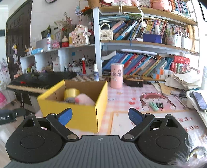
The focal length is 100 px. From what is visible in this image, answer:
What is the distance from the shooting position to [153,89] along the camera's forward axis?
598 mm

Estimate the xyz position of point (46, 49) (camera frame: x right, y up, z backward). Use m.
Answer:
(-0.601, 0.411, -0.924)

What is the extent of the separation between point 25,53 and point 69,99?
60.76 inches

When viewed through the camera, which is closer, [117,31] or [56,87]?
[56,87]

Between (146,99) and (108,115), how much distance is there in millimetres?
252

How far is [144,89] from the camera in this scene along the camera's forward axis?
0.605m

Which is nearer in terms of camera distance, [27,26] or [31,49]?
[31,49]

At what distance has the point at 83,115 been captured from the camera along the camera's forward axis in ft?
0.919

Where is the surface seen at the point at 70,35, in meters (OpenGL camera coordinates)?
(-0.256, 0.442, -0.740)

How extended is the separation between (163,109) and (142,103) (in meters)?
0.117

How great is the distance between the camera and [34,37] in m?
1.089

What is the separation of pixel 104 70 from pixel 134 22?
1.533ft

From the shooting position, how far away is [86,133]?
1.001 feet

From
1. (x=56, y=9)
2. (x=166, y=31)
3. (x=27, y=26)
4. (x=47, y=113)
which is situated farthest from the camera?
(x=27, y=26)

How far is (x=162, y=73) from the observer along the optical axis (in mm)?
659

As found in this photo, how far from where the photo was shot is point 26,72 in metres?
1.053

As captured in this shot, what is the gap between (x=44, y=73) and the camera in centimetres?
87.1
